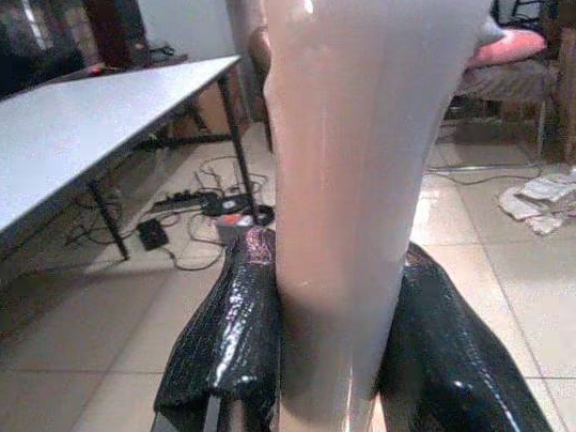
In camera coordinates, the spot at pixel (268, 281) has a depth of 7.2 cm.
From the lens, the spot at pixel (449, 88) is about 7.0 cm away.
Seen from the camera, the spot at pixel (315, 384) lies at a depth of 7.7 cm.
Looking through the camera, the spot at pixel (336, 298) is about 6.4 cm away.
